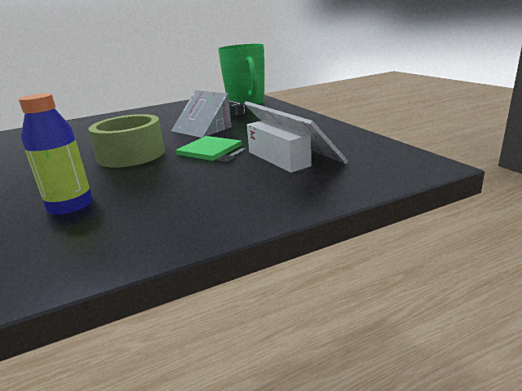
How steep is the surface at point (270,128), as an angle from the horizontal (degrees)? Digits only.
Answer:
1
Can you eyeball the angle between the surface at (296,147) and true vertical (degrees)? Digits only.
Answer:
0
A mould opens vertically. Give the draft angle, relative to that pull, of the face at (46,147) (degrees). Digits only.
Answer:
1
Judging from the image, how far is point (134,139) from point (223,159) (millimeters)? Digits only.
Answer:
121
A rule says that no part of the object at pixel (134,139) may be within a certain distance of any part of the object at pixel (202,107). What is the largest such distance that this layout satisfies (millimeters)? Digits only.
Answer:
61
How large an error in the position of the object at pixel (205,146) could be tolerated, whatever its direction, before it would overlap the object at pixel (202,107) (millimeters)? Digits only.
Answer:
18
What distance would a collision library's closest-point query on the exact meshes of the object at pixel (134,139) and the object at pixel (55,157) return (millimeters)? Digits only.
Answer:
85
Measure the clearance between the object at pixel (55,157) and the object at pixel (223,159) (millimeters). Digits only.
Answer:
160
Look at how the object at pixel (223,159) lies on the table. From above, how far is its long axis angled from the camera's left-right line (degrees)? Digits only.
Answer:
56
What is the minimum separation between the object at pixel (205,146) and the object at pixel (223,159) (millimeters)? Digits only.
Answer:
5
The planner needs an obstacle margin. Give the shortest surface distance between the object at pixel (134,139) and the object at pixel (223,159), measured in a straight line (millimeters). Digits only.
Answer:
92
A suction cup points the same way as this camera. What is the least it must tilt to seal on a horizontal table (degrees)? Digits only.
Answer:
64
